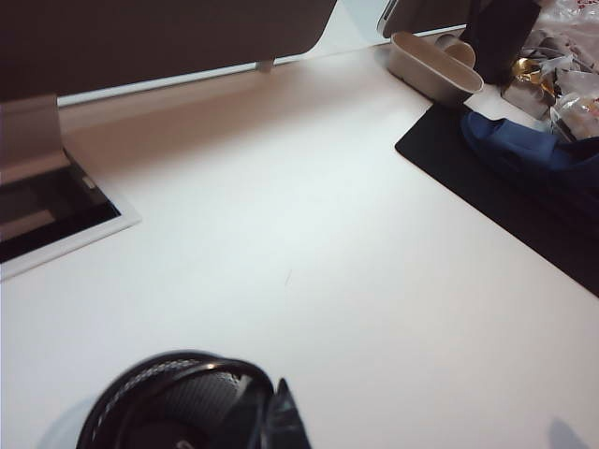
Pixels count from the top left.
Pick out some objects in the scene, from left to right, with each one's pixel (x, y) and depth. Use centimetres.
dark desk divider panel: [58, 47]; 36.6 cm
black desk mat: [436, 145]; 68.2 cm
beige plastic container: [444, 79]; 74.7 cm
beige plastic container: [450, 44]; 86.3 cm
clear plastic bag: [569, 81]; 94.6 cm
clear plastic bag: [575, 115]; 83.5 cm

